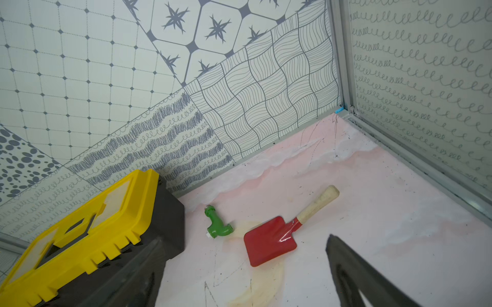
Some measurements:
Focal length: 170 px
depth to the red spade ... 337 millimetres.
distance from camera to the wooden handle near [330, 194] ... 312 millimetres.
sideways alignment to the wooden handle ... 156 millimetres to the right.
the red spade side relative to gripper (left/right) ... Right.
